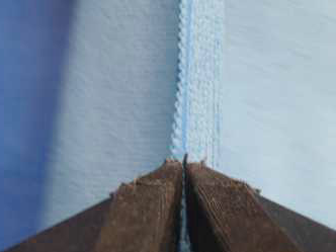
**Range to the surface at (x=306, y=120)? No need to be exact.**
approximately 9 inches

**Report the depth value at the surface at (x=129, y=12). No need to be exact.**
approximately 9 inches

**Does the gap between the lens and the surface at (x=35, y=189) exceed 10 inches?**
no

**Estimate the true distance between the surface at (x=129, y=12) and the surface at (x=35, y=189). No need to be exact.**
approximately 3 inches

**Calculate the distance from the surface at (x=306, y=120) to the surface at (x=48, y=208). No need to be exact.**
approximately 4 inches

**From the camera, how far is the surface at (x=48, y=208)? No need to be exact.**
approximately 8 inches

